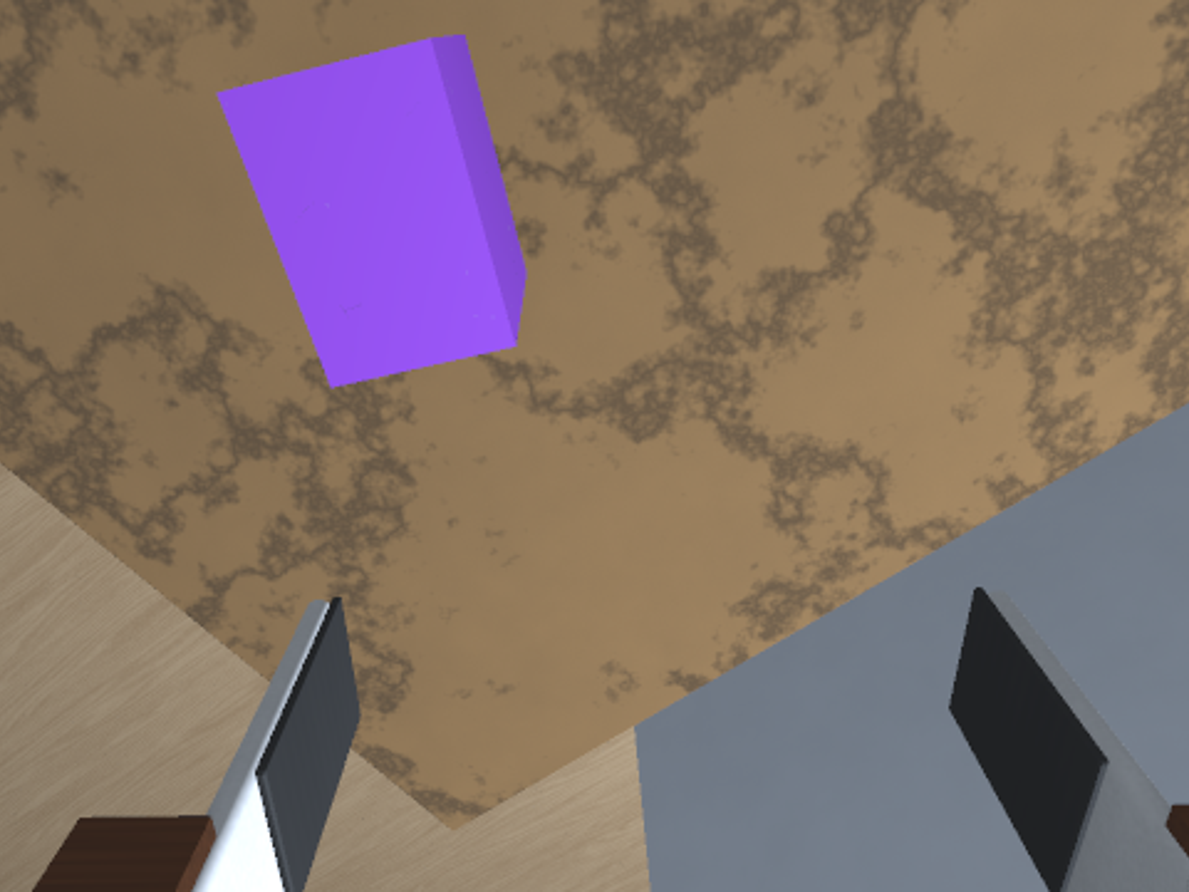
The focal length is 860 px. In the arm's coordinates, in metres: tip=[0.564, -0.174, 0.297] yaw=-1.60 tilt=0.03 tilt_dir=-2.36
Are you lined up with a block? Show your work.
Block: pixel (385, 206)
Spot straight below the gripper: (601, 278)
Error right in the image ≈ -0.063 m
Error up in the image ≈ 0.045 m
Image right, in the arm's axes = (cos(yaw), sin(yaw)) = (cos(-1.60), sin(-1.60)) = (-0.029, -1.000)
Image up, in the arm's axes = (-sin(yaw), cos(yaw)) = (1.000, -0.029)
Move = error right * image right + error up * image up = -0.063 * (-0.029, -1.000) + 0.045 * (1.000, -0.029) = (0.047, 0.062) m
Target = tip + move = (0.564, -0.174) + (0.047, 0.062) = (0.611, -0.112) m
Distance to move = sqrt(0.047^2 + 0.062^2) = 0.078 m
Lined up (within 0.02 m)? 0.078 >= 0.02, so no
